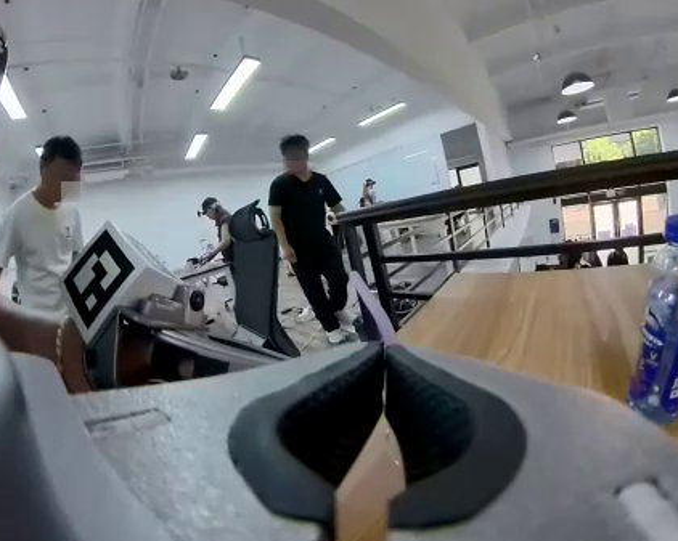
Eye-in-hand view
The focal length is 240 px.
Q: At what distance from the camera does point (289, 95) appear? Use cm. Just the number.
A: 416.1
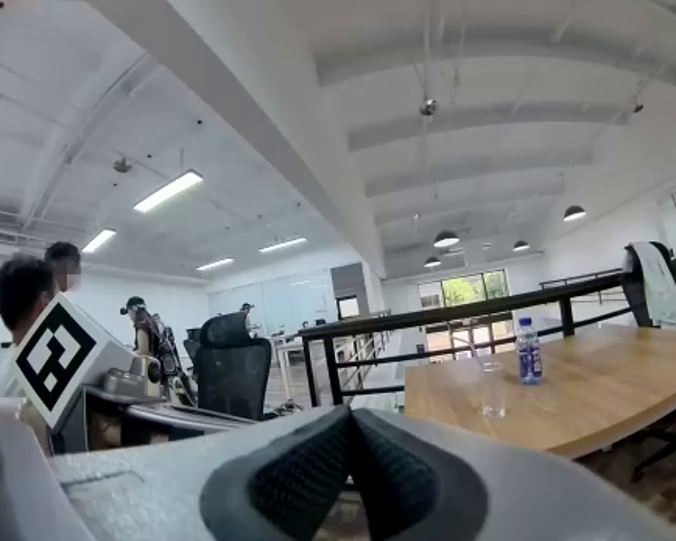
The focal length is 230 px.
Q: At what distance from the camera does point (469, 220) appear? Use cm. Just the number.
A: 639.9
